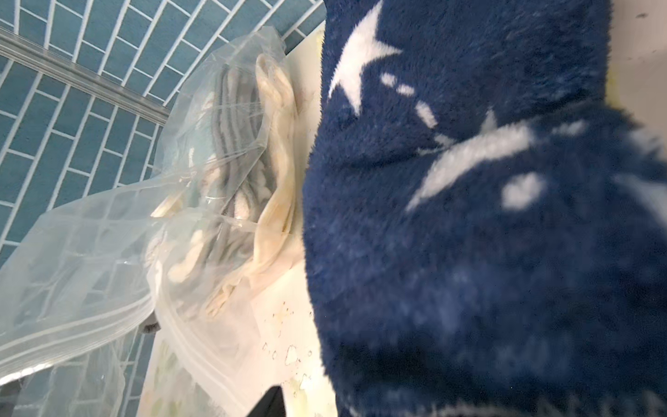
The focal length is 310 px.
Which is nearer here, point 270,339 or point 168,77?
point 270,339

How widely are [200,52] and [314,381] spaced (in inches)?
24.57

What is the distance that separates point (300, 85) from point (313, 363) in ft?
1.246

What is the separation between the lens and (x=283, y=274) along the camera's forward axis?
0.392 meters

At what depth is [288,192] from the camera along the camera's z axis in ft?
1.291

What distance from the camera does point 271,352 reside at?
0.368 m

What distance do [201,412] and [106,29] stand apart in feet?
2.135

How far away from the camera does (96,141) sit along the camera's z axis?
0.757 meters

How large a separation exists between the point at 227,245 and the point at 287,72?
10.98 inches

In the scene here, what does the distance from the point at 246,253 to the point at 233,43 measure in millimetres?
396

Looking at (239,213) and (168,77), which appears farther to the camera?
(168,77)

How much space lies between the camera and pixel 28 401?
2.015ft

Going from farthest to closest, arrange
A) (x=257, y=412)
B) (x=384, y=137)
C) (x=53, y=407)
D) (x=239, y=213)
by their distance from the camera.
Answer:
(x=53, y=407) → (x=239, y=213) → (x=384, y=137) → (x=257, y=412)

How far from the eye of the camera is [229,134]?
426 mm

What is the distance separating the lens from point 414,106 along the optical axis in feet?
0.511

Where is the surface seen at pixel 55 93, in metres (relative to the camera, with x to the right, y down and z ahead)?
(-0.565, -0.219, 0.729)

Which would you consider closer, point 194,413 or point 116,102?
point 194,413

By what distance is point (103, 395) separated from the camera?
2.221ft

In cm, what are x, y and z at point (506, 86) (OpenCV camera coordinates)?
(8.7, -5.7, 14.8)

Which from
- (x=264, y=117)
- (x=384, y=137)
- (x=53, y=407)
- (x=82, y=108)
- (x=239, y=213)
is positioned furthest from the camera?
(x=82, y=108)

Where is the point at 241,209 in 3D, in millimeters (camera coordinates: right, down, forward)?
(-101, 2, 369)

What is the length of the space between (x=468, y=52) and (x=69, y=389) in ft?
2.779

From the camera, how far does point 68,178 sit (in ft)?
2.344
